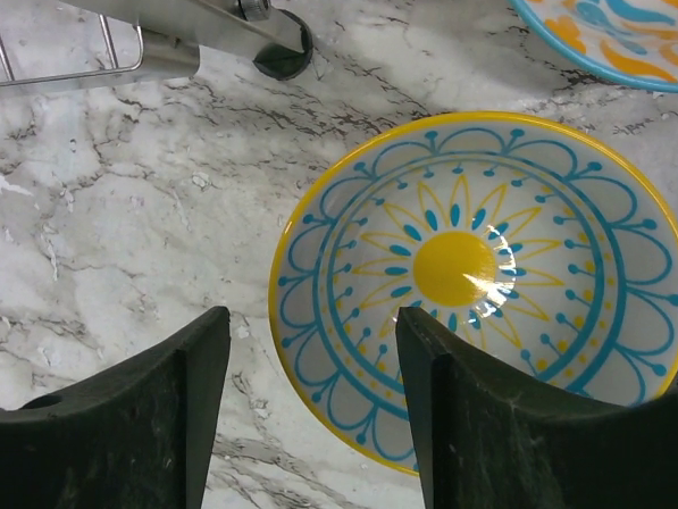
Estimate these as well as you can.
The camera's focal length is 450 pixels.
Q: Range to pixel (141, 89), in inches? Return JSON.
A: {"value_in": 7}
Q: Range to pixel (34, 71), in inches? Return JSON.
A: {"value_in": 7}
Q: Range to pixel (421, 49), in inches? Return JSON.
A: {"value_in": 6}
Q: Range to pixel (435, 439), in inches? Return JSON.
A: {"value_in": 4}
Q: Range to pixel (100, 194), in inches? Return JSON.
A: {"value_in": 8}
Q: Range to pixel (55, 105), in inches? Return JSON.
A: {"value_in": 8}
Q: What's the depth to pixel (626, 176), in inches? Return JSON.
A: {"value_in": 5}
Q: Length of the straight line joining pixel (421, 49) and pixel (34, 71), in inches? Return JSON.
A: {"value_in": 6}
